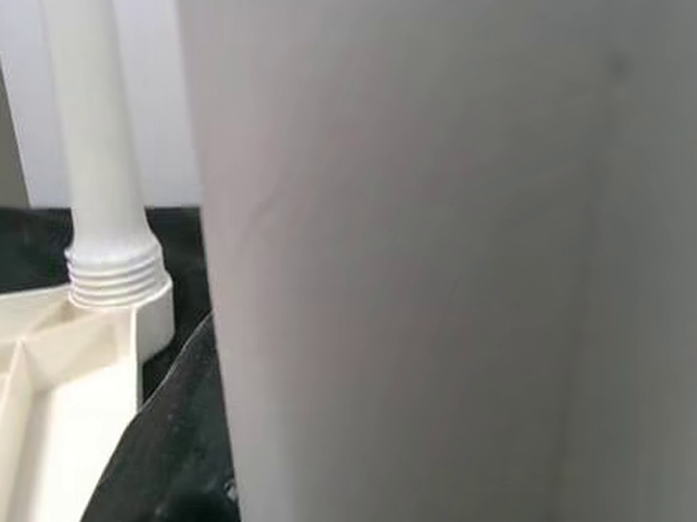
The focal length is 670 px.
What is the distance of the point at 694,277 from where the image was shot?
50mm

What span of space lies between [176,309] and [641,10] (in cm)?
37.5

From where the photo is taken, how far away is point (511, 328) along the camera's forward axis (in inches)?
1.95

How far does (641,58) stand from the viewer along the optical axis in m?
0.04

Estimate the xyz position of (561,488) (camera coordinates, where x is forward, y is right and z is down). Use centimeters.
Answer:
(5.6, 1.8, 1.9)

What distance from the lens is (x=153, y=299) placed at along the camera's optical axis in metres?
0.35

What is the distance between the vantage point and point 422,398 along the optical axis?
52mm

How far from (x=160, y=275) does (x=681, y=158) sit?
338mm

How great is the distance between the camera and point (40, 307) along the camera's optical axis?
0.35 meters

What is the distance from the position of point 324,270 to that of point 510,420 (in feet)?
0.06

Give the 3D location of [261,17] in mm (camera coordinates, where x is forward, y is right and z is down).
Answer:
(46, -6, -17)

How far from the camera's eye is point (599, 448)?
2.15 inches

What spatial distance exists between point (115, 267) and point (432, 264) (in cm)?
32.3

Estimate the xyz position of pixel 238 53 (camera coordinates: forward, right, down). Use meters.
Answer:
(0.048, -0.008, -0.015)

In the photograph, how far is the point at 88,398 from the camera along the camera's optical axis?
0.31m

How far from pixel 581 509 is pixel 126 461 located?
0.04m

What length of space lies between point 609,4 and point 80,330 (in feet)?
1.09

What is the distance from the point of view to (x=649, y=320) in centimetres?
5.0
